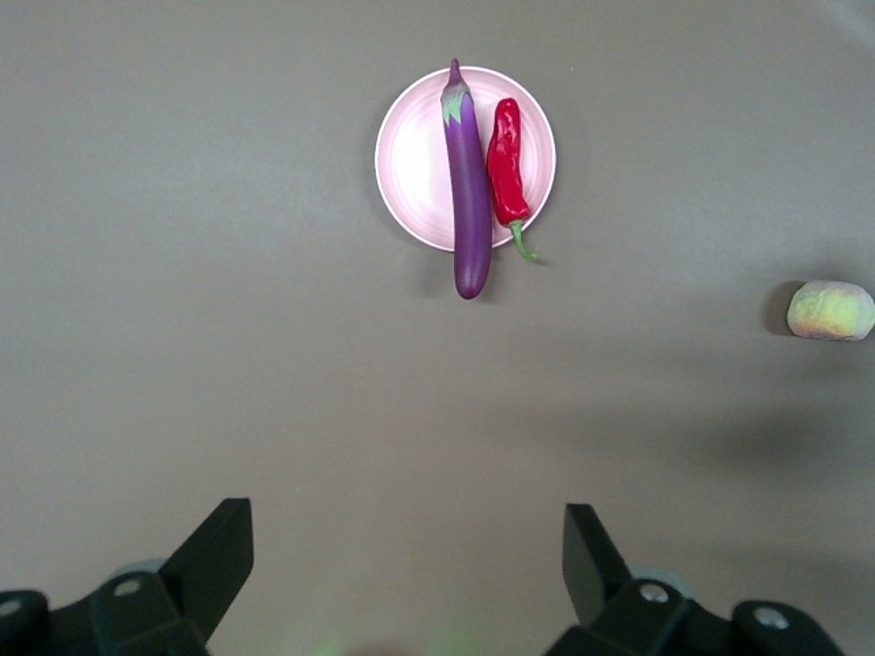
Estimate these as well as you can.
What is the forward (approach-axis) distance from the jaw tips to the long purple eggplant? Report lengths in millimeters. Tell me briefly. Answer: 407 mm more.
How far left or right should I steer the arm to line up with the long purple eggplant? Report lengths in millimeters. Tell me briefly. Answer: For the long purple eggplant: 41 mm to the right.
Along the gripper frame's vertical axis, how far is the long purple eggplant from where the gripper points? Report lengths in millimeters. Tell me briefly. Answer: Roughly 169 mm up.
